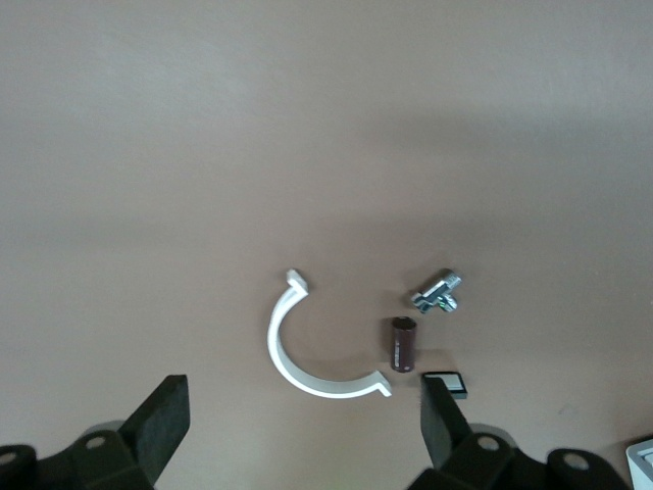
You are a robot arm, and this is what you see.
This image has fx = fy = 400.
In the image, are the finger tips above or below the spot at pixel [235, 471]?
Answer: The finger tips appear above the spot at pixel [235, 471] in the image.
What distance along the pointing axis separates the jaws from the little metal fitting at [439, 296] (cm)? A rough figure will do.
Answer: About 28 centimetres.
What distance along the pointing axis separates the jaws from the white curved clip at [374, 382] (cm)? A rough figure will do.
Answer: About 32 centimetres.
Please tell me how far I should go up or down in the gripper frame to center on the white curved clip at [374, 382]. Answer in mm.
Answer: The gripper should go 131 millimetres down.
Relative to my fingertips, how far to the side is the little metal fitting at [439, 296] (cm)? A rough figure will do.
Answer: My estimate is 13 centimetres right.
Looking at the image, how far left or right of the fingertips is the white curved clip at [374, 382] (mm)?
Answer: Just about 66 millimetres right.
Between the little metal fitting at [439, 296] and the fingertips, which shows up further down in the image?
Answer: In the image, the fingertips appear further down.
